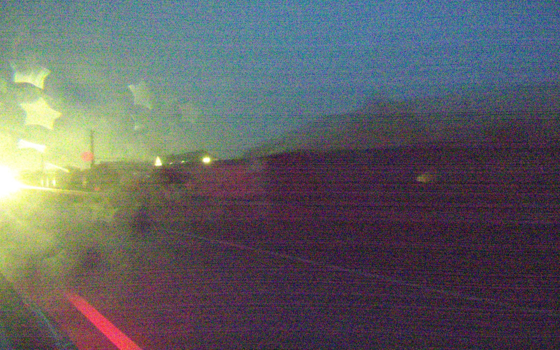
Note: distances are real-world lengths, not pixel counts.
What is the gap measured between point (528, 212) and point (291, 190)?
5.12 m

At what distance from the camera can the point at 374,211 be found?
6.15 m

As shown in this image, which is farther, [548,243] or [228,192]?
[228,192]

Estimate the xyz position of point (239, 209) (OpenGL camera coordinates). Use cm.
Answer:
(-104, -99, -826)

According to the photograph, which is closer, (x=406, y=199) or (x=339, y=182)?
(x=406, y=199)

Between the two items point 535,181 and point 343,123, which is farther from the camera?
point 343,123

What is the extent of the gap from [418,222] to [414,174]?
4.45 ft

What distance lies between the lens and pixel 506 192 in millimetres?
5149

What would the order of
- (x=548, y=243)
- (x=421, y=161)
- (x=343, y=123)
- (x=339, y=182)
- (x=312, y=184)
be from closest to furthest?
(x=548, y=243) → (x=421, y=161) → (x=339, y=182) → (x=312, y=184) → (x=343, y=123)

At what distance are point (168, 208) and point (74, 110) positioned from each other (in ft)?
33.4

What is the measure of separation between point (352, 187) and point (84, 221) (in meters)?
9.70

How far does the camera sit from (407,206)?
20.7ft

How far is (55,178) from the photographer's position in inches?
1186

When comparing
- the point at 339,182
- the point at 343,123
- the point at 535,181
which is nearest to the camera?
the point at 535,181

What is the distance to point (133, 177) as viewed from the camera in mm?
15672

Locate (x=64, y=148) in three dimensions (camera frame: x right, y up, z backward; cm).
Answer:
(-1285, 149, -1770)

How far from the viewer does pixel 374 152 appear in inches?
264

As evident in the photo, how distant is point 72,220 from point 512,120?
1362 cm

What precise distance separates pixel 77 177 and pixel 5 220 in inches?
524

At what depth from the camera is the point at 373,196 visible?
678cm

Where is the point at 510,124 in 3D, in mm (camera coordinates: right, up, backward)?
(4322, 892, -5360)

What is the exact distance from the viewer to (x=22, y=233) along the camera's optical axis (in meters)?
8.40

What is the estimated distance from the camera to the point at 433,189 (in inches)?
234
